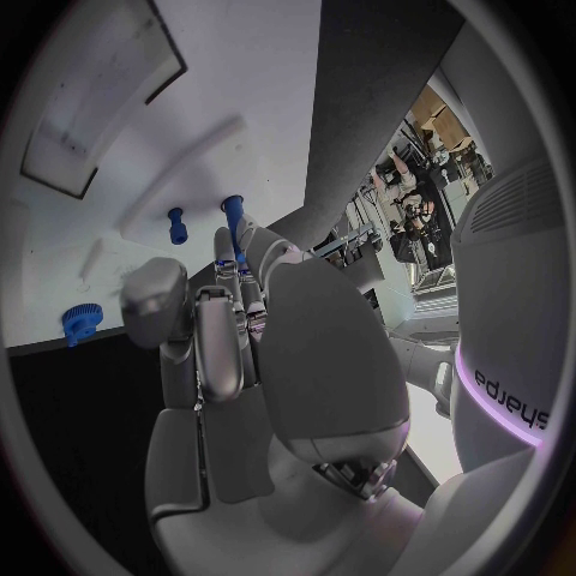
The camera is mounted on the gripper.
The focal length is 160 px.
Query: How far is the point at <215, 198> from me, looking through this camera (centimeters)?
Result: Roughly 12.2 cm.
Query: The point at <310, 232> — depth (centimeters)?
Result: Roughly 40.7 cm.
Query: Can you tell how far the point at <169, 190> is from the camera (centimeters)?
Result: Roughly 8.5 cm.
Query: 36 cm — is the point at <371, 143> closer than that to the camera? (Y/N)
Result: Y.
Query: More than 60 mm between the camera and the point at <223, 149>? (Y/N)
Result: Y.
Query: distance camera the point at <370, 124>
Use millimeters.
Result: Roughly 129 mm.
